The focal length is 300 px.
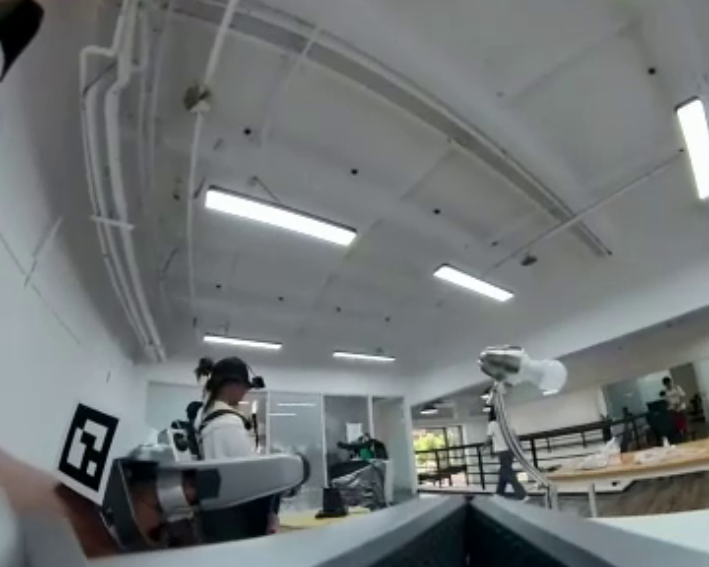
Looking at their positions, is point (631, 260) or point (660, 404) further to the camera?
point (631, 260)

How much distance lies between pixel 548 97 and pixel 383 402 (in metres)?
5.70

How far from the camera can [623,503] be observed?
174.6cm

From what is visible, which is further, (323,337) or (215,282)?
(323,337)

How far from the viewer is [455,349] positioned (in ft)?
18.61

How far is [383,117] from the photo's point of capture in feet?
8.31

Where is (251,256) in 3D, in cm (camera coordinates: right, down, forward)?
(-144.7, -38.8, 443.9)

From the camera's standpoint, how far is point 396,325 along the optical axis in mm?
6885

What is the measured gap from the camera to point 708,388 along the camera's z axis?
239.5 cm

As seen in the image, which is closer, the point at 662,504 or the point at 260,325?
the point at 662,504

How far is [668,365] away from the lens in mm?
2888

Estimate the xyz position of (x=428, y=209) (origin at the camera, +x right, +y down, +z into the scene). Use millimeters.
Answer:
(818, -885, 3463)

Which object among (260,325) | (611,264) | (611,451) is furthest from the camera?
(260,325)

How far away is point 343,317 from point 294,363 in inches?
54.53

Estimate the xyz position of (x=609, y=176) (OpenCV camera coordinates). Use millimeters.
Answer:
(2489, -1308, 2337)

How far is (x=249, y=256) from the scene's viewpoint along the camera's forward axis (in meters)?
4.45

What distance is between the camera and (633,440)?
2.81 meters

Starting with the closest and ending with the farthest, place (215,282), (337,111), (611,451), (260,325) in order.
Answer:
(611,451) → (337,111) → (215,282) → (260,325)

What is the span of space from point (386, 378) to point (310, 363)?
5.401 feet

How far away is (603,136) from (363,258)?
10.840ft

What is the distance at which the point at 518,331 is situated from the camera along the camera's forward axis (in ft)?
14.24

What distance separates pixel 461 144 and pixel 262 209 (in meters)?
1.71

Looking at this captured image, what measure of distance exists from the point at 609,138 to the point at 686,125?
3.063ft
